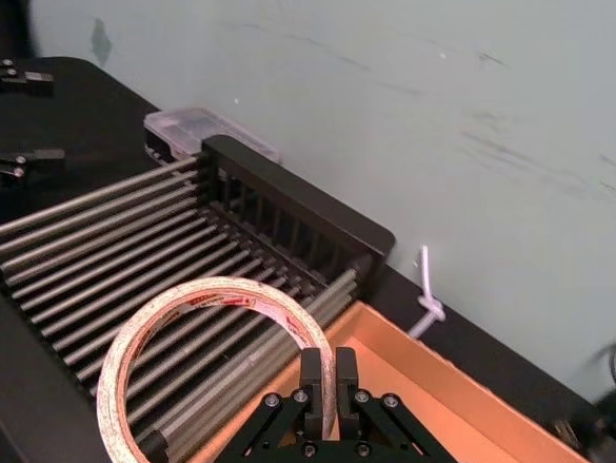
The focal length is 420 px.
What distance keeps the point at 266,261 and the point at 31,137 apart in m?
0.37

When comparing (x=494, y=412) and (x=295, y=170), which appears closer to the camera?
(x=494, y=412)

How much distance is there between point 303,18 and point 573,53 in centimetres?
24.8

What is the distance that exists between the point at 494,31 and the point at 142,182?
30.7 cm

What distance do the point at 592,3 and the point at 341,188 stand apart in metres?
0.26

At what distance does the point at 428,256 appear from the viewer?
0.41 metres

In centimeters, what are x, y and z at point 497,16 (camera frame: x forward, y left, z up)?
(29.6, -13.7, 15.6)

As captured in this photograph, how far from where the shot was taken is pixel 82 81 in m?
0.69

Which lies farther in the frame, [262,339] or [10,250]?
[10,250]

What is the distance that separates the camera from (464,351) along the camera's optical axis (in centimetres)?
36.6

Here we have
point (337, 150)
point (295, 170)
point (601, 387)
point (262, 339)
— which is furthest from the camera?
point (295, 170)

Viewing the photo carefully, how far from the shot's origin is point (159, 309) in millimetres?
184

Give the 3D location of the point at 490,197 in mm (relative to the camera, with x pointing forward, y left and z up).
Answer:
(348, -154, 29)

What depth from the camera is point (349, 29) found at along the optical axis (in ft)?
1.25

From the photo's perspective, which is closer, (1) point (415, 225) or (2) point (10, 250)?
(2) point (10, 250)

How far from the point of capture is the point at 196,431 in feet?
0.72

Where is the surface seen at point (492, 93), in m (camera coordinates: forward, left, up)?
(0.317, -0.143, 0.107)

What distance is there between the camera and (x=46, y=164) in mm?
301

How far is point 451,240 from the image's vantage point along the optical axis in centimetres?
38.9

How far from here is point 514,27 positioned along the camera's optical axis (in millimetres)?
292

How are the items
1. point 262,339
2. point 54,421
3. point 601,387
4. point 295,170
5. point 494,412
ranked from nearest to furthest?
point 54,421 → point 262,339 → point 494,412 → point 601,387 → point 295,170

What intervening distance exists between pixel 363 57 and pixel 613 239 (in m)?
0.25

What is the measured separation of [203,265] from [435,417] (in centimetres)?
23.1
